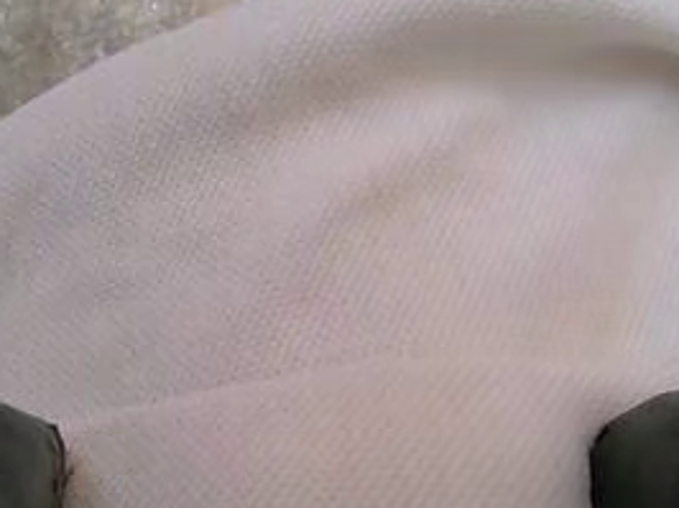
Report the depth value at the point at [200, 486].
Approximately 9.0 cm.
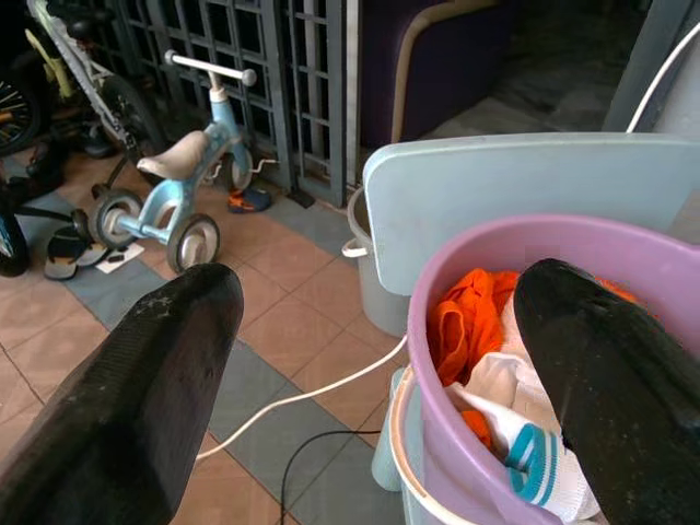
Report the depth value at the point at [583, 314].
Approximately 7.5 cm.
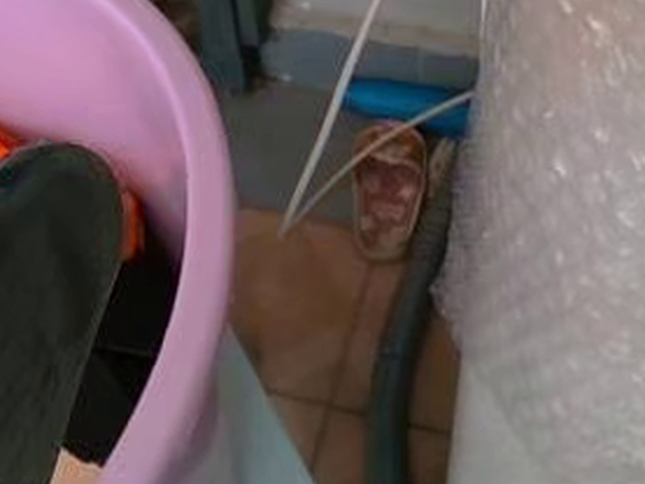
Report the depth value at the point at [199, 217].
Approximately 27.3 cm.
